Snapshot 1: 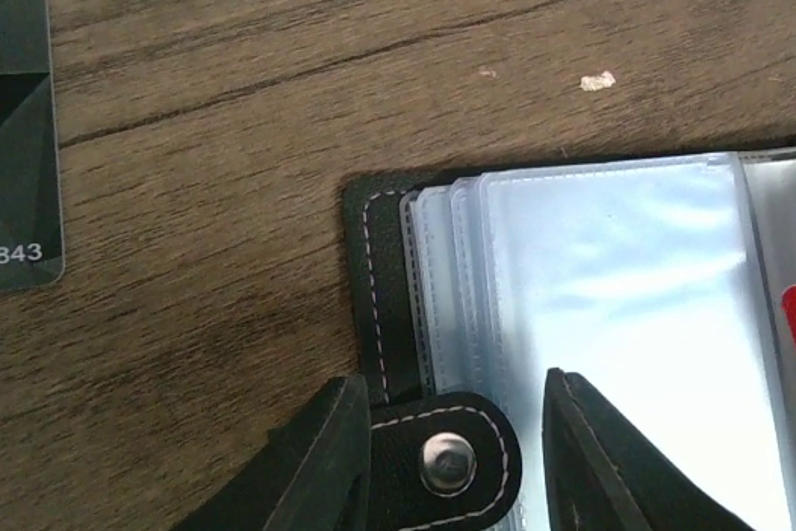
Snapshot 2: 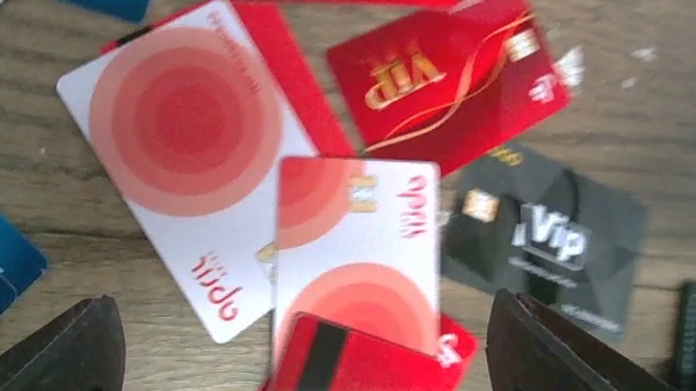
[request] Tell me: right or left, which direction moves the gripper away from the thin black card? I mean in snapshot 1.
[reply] right
